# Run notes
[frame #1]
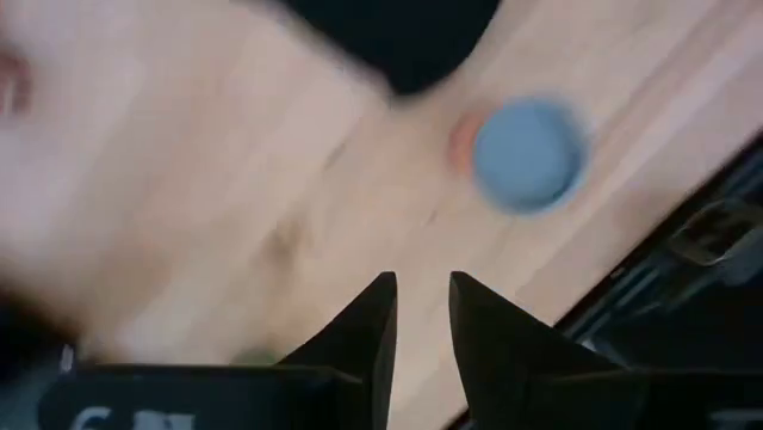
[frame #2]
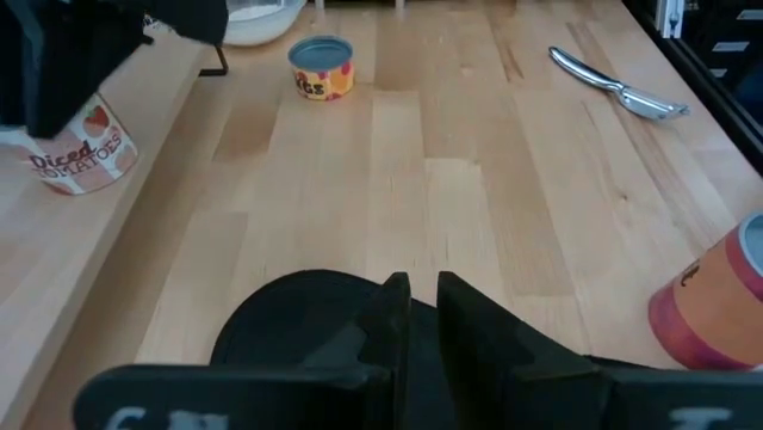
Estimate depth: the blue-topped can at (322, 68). The camera is 0.367 metres from the blue-topped can at (322, 68).
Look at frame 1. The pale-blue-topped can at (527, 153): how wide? Just about 0.061 metres.
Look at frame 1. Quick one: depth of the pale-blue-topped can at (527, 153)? Roughly 0.212 metres from the viewpoint.
